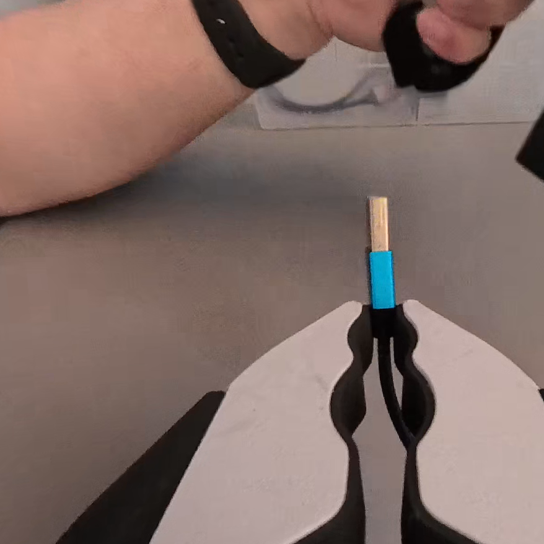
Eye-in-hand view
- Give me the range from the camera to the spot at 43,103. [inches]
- The spot at 43,103 is at a depth of 12.4 in.
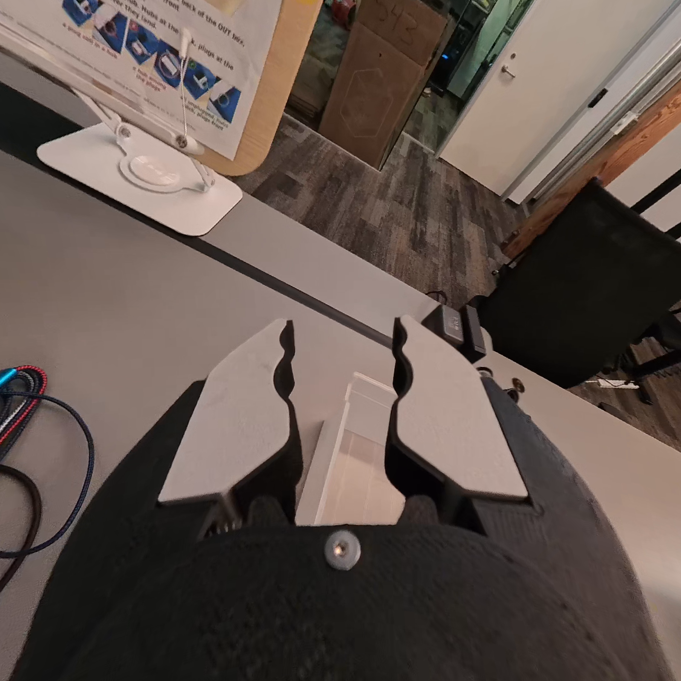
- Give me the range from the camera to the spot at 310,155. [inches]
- The spot at 310,155 is at a depth of 87.2 in.
